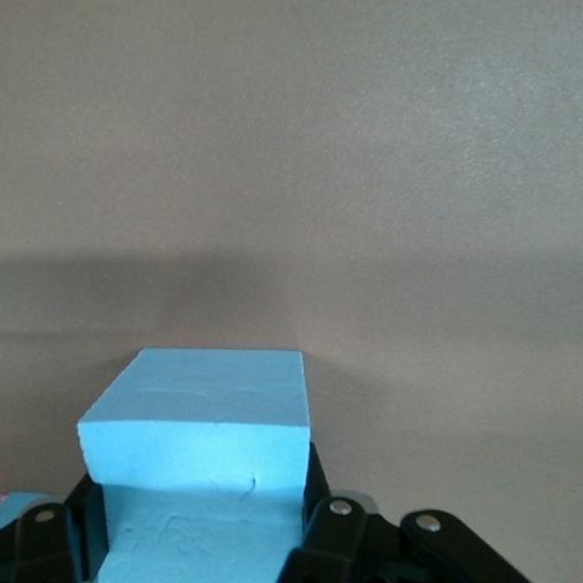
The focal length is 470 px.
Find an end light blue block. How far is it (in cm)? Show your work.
Position in the image: (194, 442)
Endpoints: (86, 465), (306, 465)
Apparent span = 306 - 86 = 220 px
Real span ≈ 5.8 cm
Distance from the camera = focal length * real span / apparent span = 470 * 5.8 / 220 = 12.4 cm
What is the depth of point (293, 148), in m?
0.162
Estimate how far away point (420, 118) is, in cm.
15.7
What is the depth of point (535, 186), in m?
0.157
